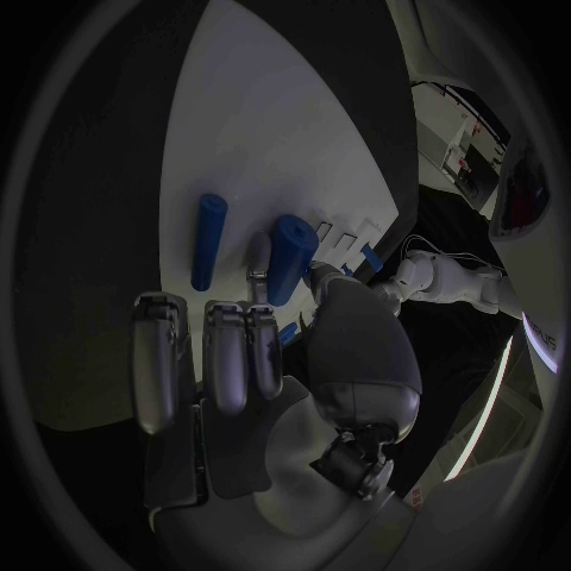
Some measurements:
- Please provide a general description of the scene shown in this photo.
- A robotic hand with metallic grey fingers reaches over a pale work surface and grips a blue cylinder. Other blue objects lie nearby, including a slimmer blue rod. The image is dim and has a dark, rounded border, and white robotic parts are visible on the right side.
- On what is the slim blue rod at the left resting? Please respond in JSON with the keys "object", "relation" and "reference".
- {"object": "slim blue rod", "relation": "on", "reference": "pale work surface"}
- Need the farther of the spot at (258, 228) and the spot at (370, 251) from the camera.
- Depth comparison of the spot at (258, 228) and the spot at (370, 251): the farther is the spot at (370, 251).
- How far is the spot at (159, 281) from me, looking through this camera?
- From where the picture was taken, the spot at (159, 281) is about 0.088 m away.
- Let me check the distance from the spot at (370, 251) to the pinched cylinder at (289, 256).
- From the spot at (370, 251) to the pinched cylinder at (289, 256) it is 0.203 m.
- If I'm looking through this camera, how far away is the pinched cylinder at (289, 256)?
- The pinched cylinder at (289, 256) lies at roughly 0.102 m from the camera.
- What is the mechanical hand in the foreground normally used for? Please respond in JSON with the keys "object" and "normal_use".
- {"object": "mechanical hand", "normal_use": "grasping and manipulating objects"}
